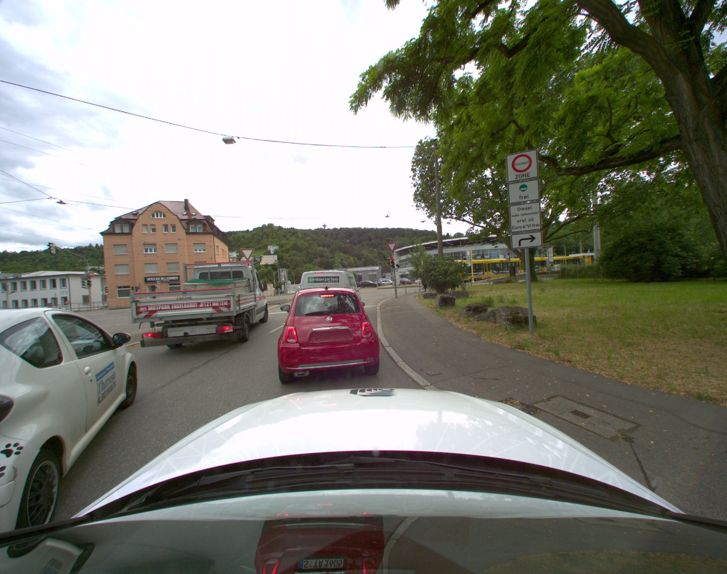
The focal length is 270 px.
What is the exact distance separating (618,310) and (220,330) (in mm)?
10535

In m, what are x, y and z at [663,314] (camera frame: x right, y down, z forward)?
(7.12, 0.70, 6.57)

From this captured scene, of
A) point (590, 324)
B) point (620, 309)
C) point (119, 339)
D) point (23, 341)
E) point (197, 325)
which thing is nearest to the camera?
point (23, 341)

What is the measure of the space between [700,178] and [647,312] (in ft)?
13.5

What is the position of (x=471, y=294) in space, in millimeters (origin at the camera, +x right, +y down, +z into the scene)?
(6440, 580, 16999)

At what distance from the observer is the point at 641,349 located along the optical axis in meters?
4.44

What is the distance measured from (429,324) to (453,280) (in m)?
9.53

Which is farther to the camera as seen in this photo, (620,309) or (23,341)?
(620,309)

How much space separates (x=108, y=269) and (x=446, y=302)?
179 ft

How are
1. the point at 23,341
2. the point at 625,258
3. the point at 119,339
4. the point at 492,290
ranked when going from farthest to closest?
1. the point at 625,258
2. the point at 492,290
3. the point at 119,339
4. the point at 23,341

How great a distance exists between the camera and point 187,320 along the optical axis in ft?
24.0

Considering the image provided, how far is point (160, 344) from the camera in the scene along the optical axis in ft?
20.1

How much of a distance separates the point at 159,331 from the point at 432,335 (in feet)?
21.6

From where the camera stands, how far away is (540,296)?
12.3 m

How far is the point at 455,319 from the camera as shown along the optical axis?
8.63 m

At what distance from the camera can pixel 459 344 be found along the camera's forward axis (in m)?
5.87

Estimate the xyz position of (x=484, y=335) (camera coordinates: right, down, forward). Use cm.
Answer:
(279, 119, 653)

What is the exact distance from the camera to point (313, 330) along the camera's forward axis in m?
4.15

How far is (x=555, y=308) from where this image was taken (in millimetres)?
8999

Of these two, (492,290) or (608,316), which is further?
(492,290)

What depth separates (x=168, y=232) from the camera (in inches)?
1775

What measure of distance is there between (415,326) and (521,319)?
2894 millimetres

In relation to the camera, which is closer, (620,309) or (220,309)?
(220,309)
